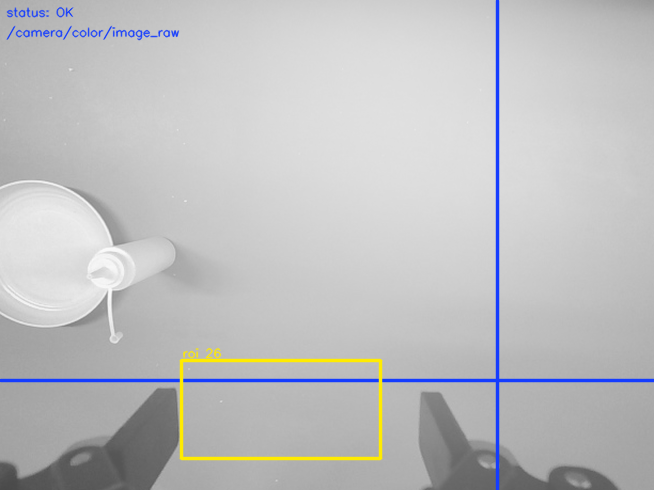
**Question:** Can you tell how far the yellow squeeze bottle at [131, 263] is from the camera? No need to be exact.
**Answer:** Roughly 443 millimeters.

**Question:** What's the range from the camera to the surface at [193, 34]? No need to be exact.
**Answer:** Roughly 541 millimeters.

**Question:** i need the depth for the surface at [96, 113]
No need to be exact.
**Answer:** Roughly 551 millimeters.

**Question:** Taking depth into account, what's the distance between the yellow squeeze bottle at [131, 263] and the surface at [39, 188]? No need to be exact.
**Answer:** It's about 223 millimeters.

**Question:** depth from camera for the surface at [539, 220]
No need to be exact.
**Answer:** Depth: 579 millimeters.

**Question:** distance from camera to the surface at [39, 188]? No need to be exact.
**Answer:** Somewhere near 547 millimeters.

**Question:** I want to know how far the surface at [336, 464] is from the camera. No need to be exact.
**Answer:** Roughly 618 millimeters from the viewpoint.

